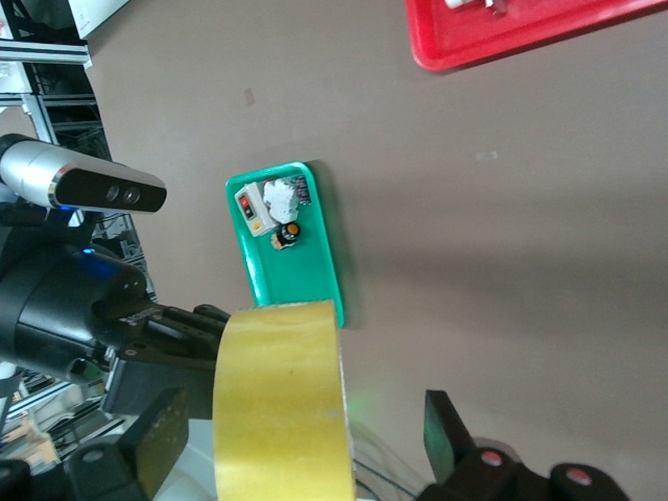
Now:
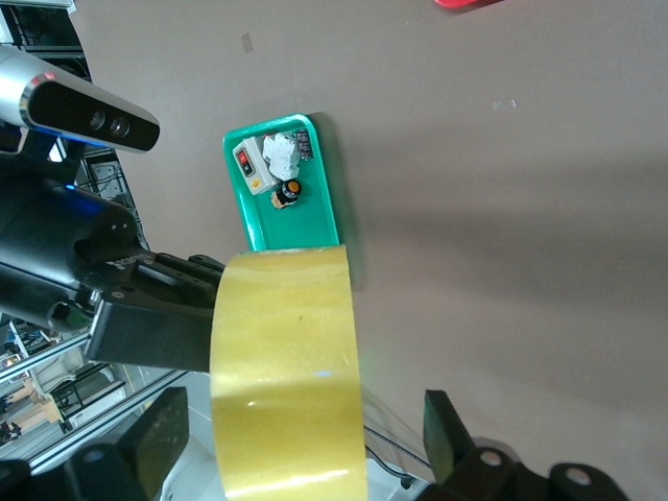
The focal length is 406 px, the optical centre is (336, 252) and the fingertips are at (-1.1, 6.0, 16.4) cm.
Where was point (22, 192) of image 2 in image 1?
[46, 259]
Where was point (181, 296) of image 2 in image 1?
[187, 350]
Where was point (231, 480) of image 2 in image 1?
out of view
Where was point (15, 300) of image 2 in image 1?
[38, 357]
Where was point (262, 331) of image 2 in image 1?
[258, 384]
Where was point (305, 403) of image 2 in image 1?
[296, 450]
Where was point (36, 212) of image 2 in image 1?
[58, 276]
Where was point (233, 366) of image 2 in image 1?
[233, 417]
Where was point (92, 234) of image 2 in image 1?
[107, 294]
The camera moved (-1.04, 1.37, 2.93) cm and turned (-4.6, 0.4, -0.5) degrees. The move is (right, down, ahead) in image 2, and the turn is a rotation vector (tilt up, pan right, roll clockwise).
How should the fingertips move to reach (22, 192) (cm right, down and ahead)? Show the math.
In image 1: (46, 259)
Lens distortion: small
Corrected for the turn = (46, 259) rotated by (4.6, -0.4, 0.5) degrees = (41, 224)
Shift in y = 224 - 192 = 32 px
Pixels from centre = 224 - 252 = -28 px
Depth = (focal length · move down - pixels from centre · move ahead) / shift = (406 · 1.37 - (-28) · 2.93) / 32 = (556.22 - (-82.04)) / 32 = 638.26 / 32 = 19.9 cm
Right of the camera ≈ -15.6 cm
Down from the camera ≈ -3.0 cm
From the fingertips = (right, down, depth) - fingertips = (-15.6, -3.0, 19.9) - (-1.1, 6.0, 16.4) = (-14.5, -9.0, 3.5) cm
Between the fingers? no
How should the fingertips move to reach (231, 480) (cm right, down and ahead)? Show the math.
In image 1: out of view, so can't triangulate
Depth by eye ≈ 14.6 cm
Right of the camera = (x - centre x) · depth / focal length = (231 - 336) · 14.6 / 406 = -3.8 cm
Down from the camera = (y - centre y) · depth / focal length = (480 - 252) · 14.6 / 406 = 8.2 cm
From the fingertips = (right, down, depth) - fingertips = (-3.8, 8.2, 14.6) - (-1.1, 6.0, 16.4) = (-2.7, 2.2, -1.8) cm
Between the fingers? no
